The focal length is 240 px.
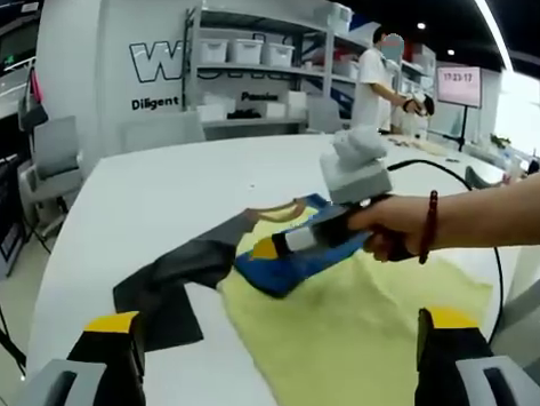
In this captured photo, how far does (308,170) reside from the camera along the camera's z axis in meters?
0.748

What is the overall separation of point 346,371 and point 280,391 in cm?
7.0

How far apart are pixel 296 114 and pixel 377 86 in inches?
48.08

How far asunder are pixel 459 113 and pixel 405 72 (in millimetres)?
2658

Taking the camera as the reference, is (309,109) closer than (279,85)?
Yes

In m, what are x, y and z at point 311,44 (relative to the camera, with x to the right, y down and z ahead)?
(0.561, -2.237, 2.851)

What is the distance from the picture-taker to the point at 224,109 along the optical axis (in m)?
2.162

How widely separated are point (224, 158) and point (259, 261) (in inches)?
22.83

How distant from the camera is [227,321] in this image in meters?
0.251

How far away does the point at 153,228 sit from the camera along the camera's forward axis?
420 mm

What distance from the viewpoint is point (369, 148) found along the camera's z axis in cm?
21.3

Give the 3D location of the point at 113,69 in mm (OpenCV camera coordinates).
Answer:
(-1629, -1381, 1837)

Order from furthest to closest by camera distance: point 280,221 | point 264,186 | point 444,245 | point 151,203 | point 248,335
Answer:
point 264,186
point 151,203
point 280,221
point 248,335
point 444,245

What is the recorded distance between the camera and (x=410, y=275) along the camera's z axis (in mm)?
318

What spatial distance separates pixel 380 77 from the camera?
1.430 meters

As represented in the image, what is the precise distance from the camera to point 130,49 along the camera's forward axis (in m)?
1.847

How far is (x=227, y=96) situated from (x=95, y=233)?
8.539 ft

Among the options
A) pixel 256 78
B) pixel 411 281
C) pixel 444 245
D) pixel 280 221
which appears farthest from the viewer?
pixel 256 78

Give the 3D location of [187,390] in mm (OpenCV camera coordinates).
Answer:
(-80, 176, 169)

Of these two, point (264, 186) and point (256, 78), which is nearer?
point (264, 186)

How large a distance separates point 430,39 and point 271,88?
4453 millimetres

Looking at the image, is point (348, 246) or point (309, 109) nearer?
point (348, 246)

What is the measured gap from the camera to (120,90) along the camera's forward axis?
197.9 cm
